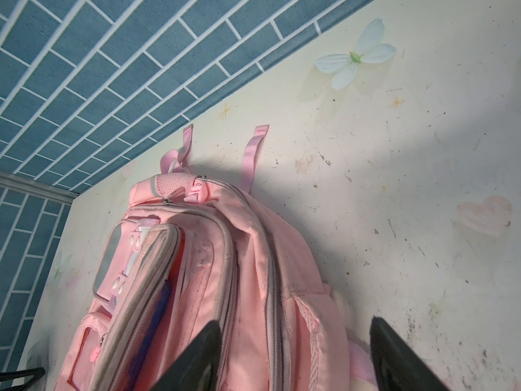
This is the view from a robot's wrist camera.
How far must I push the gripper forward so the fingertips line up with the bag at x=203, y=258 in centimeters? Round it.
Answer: Roughly 10cm ahead of the tips.
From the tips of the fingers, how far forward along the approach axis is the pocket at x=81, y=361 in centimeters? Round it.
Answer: That'd be 13cm.
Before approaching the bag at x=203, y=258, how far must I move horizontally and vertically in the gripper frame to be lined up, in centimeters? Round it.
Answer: The gripper should go 8cm to the left and 4cm down.
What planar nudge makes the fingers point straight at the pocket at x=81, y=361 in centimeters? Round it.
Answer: It needs 31cm to the left and 25cm down.
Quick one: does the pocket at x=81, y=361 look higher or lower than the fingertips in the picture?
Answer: In the picture, the pocket at x=81, y=361 appears lower than the fingertips.
